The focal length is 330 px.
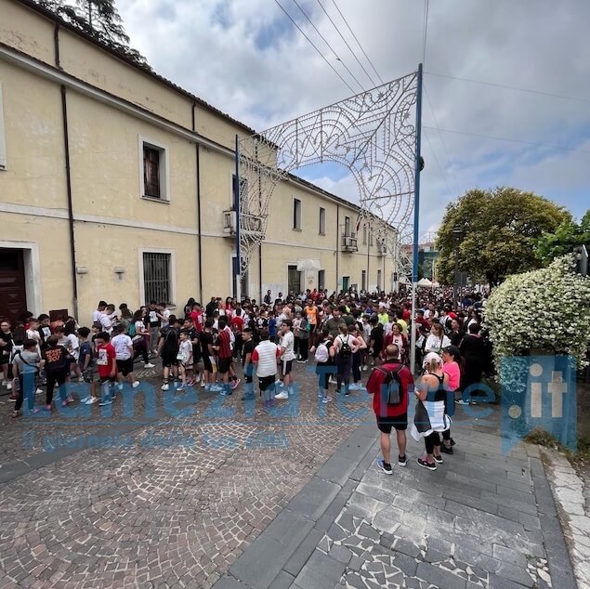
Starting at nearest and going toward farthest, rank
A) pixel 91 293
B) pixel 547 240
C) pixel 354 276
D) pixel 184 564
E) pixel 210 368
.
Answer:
pixel 184 564, pixel 547 240, pixel 210 368, pixel 91 293, pixel 354 276

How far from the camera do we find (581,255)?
442 centimetres

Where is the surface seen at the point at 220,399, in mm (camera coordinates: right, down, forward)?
(-1482, 2084, 6523)

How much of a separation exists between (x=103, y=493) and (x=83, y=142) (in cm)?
923

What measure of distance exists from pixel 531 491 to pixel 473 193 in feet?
59.0

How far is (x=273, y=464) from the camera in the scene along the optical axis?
429 cm

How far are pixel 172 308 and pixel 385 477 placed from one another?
385 inches

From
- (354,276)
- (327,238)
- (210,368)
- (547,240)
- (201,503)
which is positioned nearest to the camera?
(201,503)

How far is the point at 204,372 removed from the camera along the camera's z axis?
23.8ft

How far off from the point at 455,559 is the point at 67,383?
661 cm

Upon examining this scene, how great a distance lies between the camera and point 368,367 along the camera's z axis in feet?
29.1

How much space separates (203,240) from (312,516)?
37.3 ft

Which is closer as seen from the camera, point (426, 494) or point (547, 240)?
point (426, 494)

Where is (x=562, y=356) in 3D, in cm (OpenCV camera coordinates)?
(367, 85, 449)

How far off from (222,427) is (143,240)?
7820mm

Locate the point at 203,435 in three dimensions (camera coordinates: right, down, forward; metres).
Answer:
(-1.42, 2.17, 5.05)

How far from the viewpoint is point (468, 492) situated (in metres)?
3.70

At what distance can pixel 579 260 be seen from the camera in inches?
175

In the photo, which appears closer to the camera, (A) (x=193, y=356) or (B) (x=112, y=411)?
(B) (x=112, y=411)

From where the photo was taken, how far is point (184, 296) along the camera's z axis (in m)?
12.4

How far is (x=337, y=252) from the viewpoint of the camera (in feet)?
79.5

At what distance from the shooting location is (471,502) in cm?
355

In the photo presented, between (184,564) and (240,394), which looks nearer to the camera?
(184,564)
